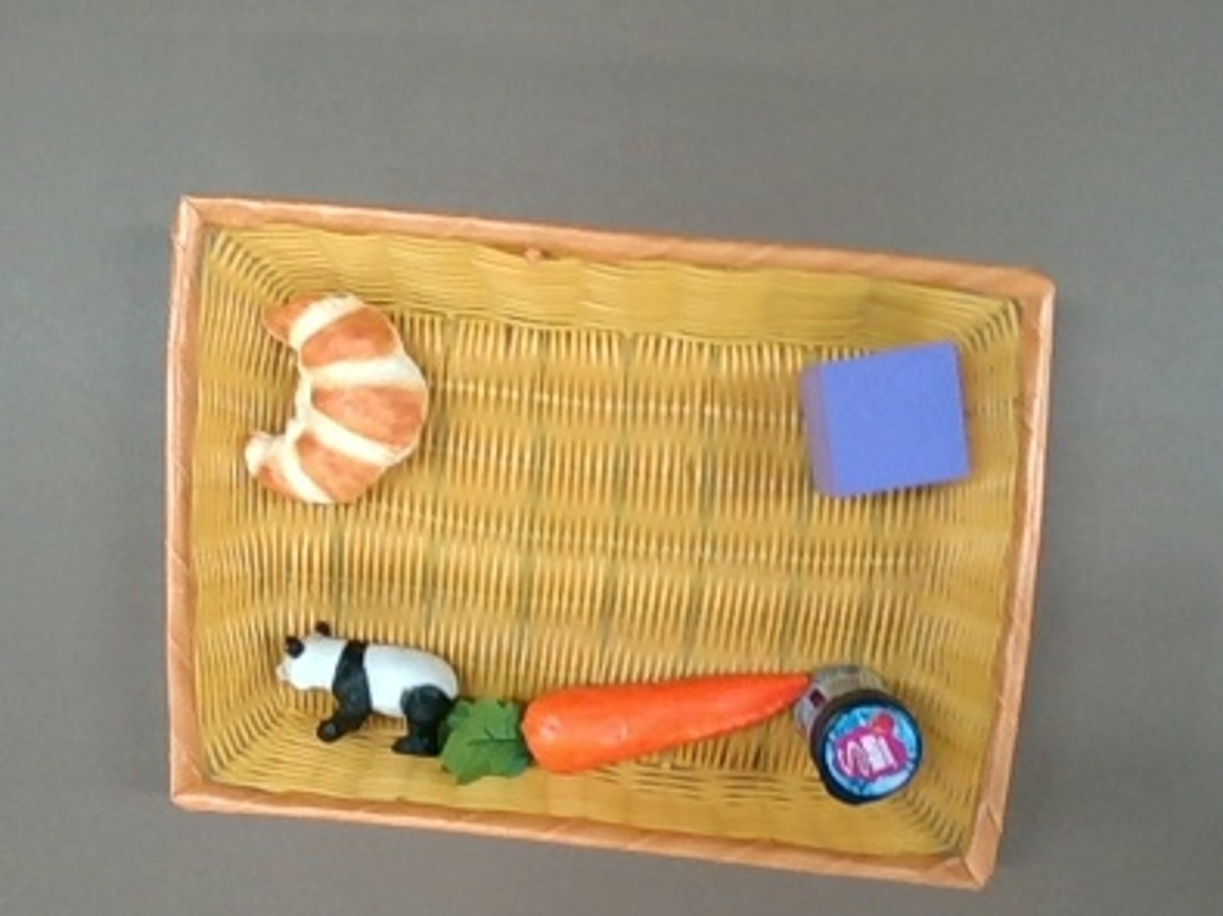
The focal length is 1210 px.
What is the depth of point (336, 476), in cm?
57.2
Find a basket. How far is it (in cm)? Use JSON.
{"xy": [603, 513], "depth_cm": 61.0}
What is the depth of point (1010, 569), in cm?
54.8
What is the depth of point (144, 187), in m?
0.60
